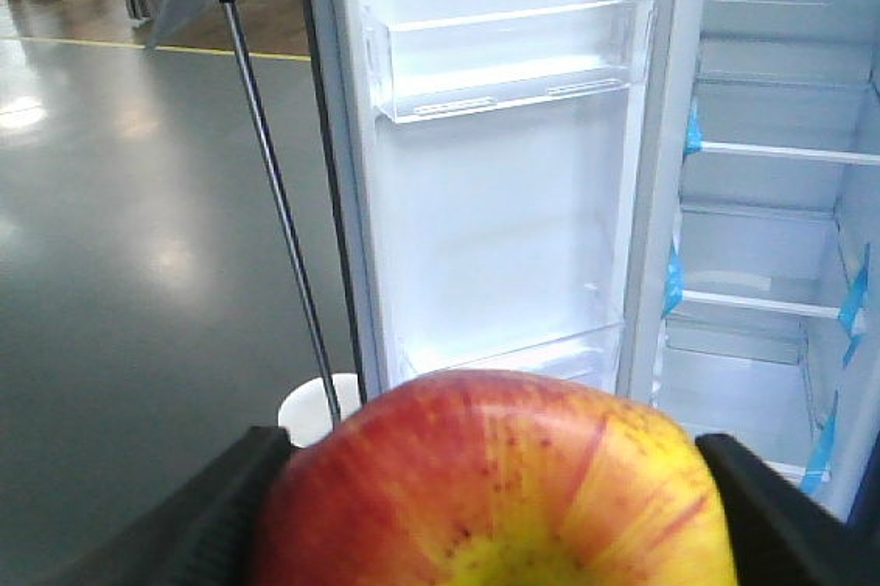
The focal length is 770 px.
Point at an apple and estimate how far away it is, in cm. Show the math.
Position in the image: (499, 529)
Edges: (257, 530), (725, 530)
Size in pixels = 725 - 257 = 468 px
Actual size ≈ 5.9 cm
Distance = focal length * actual size / size in pixels = 770 * 5.9 / 468 = 9.7 cm
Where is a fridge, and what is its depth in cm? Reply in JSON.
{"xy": [661, 177], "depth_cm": 98.3}
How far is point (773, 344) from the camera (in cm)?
159.8
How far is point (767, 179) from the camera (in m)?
1.452
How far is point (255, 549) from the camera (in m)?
0.098
